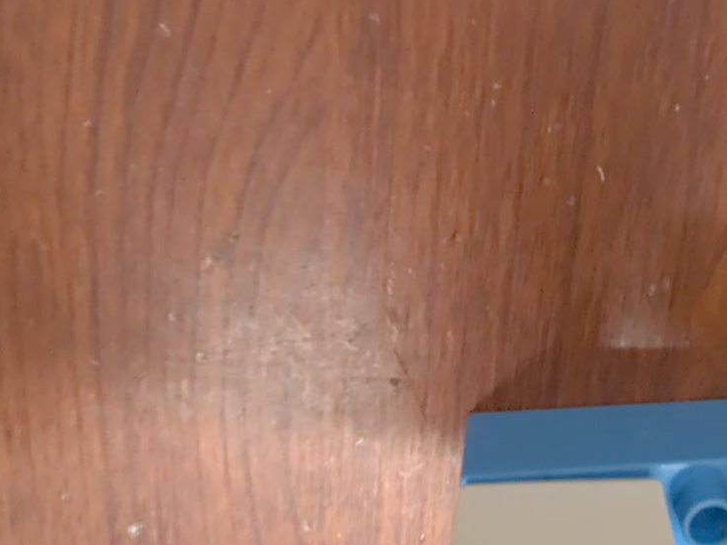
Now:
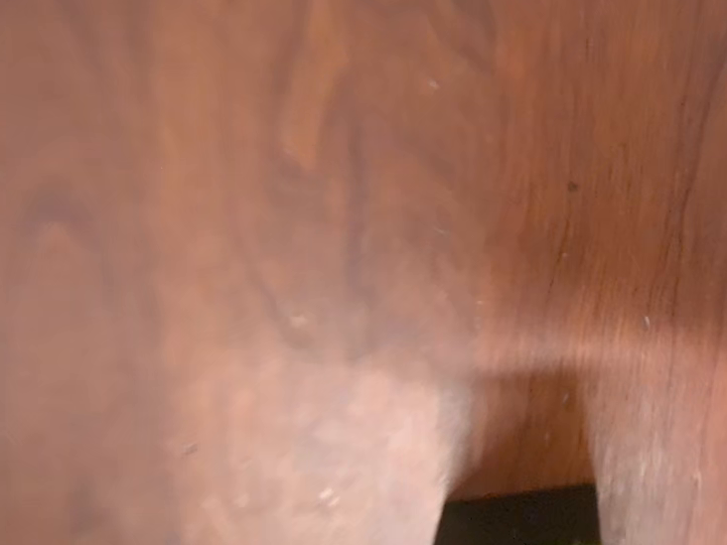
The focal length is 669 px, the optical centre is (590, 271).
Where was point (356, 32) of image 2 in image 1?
out of view
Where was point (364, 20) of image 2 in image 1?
out of view
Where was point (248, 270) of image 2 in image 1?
out of view
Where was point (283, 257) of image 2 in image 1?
out of view
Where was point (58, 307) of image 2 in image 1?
out of view
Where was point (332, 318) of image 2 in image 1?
out of view
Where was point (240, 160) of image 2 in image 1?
out of view
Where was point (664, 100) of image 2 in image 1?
out of view
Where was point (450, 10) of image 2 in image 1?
out of view
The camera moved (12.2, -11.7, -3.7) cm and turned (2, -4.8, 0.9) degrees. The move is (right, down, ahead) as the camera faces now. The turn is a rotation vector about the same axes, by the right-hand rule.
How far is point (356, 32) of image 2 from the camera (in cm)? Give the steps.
Same point in image 1: out of view, so can't triangulate
Depth ≈ 11.2 cm
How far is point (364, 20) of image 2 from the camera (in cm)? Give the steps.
Same point in image 1: out of view, so can't triangulate
Depth ≈ 11.2 cm
